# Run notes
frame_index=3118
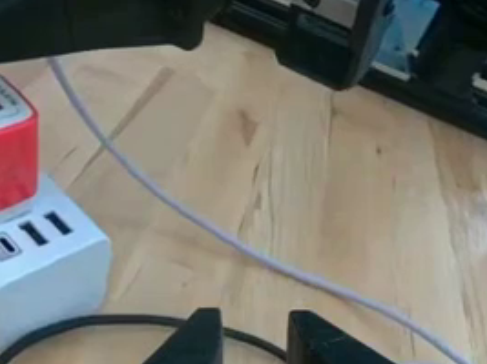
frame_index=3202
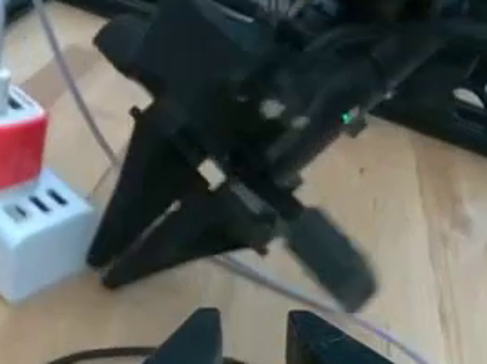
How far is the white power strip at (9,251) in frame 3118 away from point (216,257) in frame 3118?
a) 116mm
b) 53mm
a

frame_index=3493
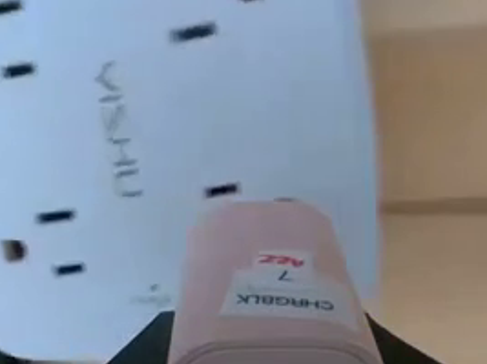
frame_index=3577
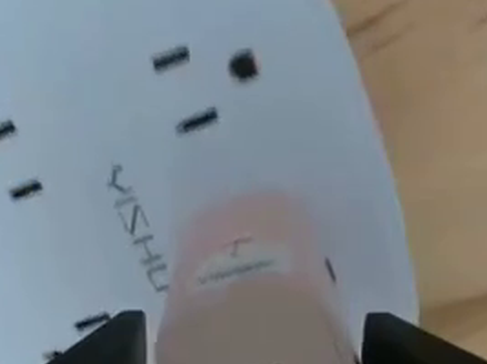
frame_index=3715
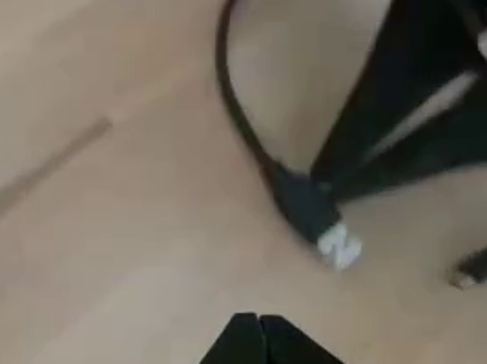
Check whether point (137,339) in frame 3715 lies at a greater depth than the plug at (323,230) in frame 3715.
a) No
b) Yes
a

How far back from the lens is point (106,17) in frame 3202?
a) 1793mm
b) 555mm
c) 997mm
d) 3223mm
b

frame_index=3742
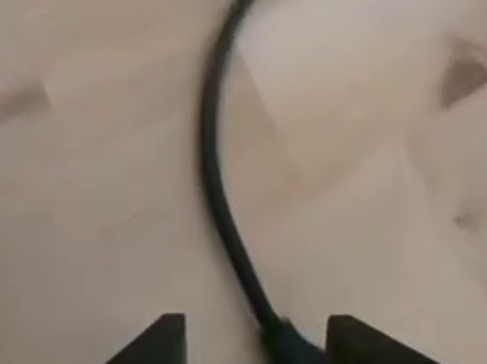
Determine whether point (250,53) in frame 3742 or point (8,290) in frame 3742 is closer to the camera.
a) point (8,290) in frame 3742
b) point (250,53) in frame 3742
a

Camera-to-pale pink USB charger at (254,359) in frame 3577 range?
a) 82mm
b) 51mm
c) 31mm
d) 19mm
a

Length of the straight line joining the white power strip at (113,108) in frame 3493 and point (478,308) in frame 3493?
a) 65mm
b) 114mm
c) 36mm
b

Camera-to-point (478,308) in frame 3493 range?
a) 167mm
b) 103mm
a

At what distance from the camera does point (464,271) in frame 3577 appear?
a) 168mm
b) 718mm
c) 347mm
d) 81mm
a

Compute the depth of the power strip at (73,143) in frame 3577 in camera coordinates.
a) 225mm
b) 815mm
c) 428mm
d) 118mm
d

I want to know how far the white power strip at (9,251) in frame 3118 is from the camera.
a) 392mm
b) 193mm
b

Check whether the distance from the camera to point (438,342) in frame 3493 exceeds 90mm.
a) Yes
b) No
a

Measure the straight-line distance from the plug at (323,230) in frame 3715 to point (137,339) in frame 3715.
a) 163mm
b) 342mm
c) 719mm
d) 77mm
d

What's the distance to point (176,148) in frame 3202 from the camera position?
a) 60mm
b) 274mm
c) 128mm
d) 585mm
b

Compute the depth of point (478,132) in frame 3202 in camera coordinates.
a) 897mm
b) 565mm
b

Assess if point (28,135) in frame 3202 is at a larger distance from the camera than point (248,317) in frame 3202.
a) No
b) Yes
a

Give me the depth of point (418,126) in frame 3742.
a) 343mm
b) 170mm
b

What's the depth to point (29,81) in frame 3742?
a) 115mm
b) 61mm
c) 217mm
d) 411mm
a

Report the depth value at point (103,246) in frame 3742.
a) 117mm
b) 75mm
a

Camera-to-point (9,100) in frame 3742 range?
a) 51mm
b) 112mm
b

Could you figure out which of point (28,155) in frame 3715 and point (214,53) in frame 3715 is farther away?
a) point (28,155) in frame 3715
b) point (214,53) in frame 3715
b

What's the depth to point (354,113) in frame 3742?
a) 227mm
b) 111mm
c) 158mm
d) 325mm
c

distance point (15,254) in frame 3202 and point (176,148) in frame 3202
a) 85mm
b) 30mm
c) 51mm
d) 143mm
a

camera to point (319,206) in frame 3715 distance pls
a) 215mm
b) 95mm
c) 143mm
a

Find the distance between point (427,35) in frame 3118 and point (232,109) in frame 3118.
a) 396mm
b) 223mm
b

